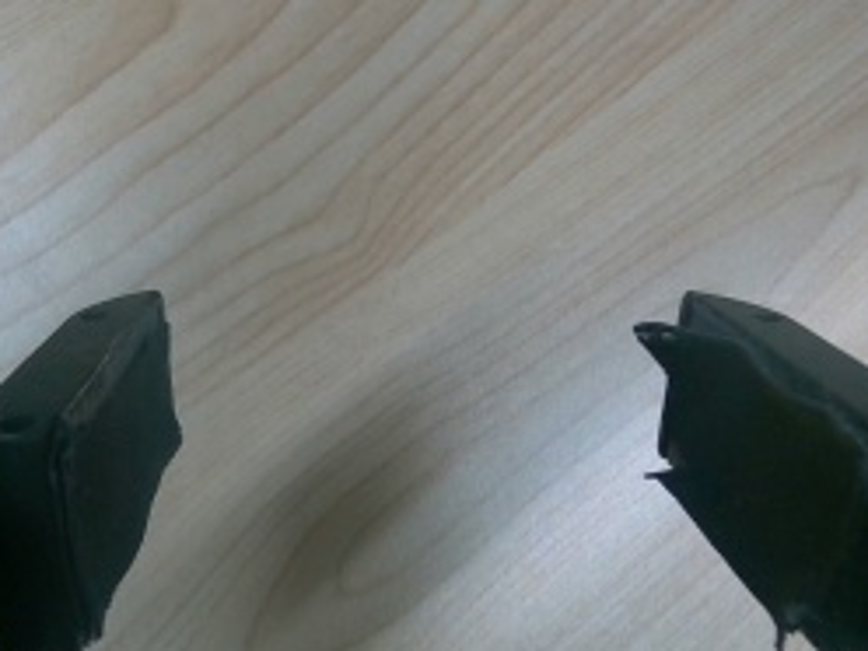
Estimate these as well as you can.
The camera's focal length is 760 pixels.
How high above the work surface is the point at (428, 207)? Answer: Its height is 0.000 meters.
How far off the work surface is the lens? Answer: The camera is at 0.153 meters.
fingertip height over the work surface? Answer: The tips are 0.049 meters up.
